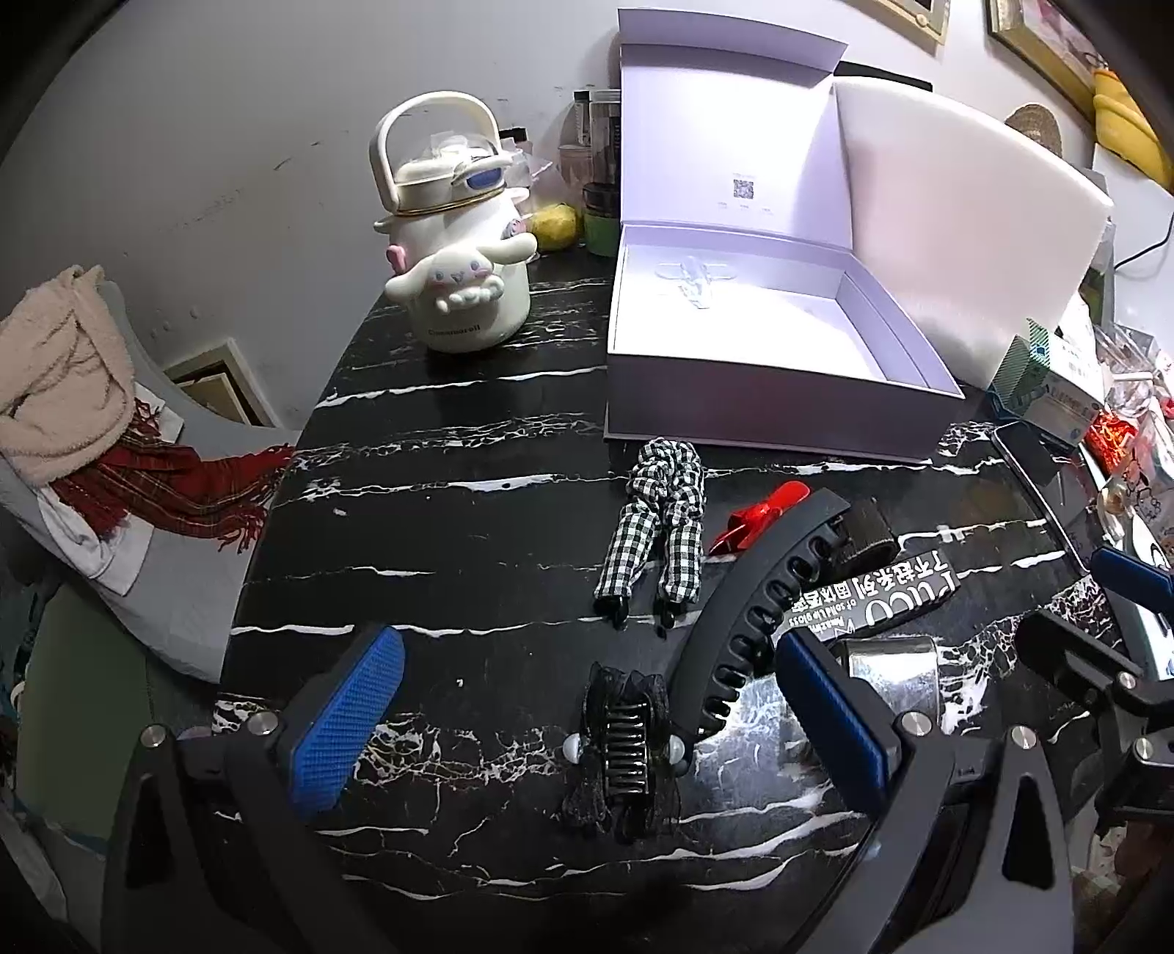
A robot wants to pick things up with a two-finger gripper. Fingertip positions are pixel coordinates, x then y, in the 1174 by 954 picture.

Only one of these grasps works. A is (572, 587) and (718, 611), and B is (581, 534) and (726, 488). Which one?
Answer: B

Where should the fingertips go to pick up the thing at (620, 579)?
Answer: [[597, 506], [726, 517]]

